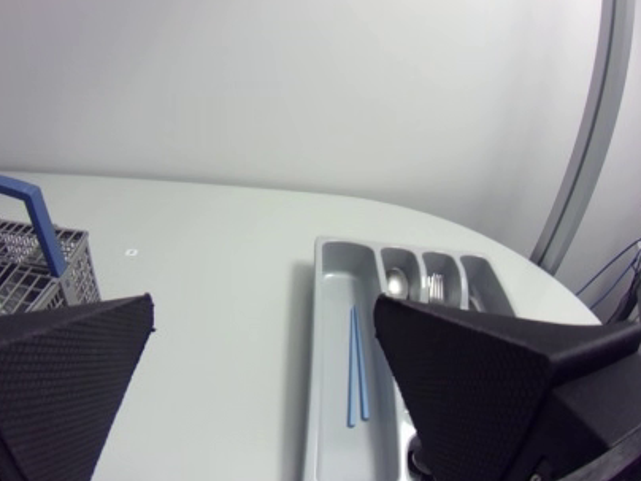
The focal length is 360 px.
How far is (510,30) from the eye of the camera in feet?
2.00

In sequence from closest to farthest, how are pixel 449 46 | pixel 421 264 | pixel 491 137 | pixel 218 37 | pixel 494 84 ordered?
pixel 421 264, pixel 218 37, pixel 449 46, pixel 494 84, pixel 491 137

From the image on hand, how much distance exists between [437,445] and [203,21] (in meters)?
0.71

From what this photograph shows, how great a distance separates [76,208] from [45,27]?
41.7cm

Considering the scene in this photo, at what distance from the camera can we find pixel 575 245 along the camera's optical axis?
94.2 cm

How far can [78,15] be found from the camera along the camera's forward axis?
0.50 m

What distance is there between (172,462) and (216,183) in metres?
0.60

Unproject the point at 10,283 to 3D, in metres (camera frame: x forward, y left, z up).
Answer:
(0.245, 0.287, -0.048)

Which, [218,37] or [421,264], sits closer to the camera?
[421,264]

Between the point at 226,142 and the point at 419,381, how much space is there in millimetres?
703

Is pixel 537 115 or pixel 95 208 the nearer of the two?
pixel 95 208

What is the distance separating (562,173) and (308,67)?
28.75 inches

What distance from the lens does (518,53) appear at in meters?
0.64

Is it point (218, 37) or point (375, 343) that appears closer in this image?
point (375, 343)

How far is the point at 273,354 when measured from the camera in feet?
1.31

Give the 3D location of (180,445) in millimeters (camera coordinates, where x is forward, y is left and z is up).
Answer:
(282, 123, -196)

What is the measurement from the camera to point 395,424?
0.991ft

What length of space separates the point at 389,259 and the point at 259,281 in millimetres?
191

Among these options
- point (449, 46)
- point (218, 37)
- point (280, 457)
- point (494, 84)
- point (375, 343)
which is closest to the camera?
point (280, 457)

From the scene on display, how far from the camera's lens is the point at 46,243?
0.25 m

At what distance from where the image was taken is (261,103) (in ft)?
2.20

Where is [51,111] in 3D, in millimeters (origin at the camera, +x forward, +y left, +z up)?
(609, 599, 285)

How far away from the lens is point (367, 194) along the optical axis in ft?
2.66
